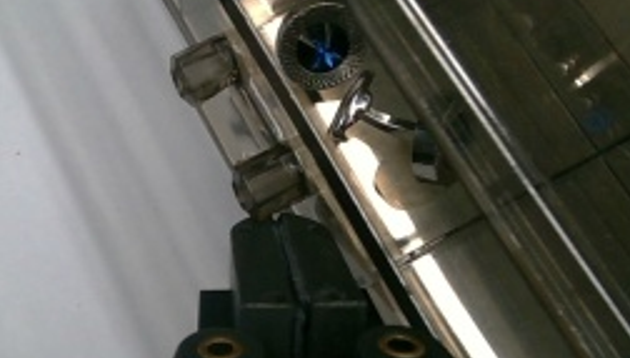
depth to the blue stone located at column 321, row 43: 11.3 cm
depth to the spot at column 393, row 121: 11.0 cm
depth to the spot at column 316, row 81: 11.0 cm
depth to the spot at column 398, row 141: 10.9 cm
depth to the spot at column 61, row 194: 17.6 cm
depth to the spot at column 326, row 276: 8.5 cm
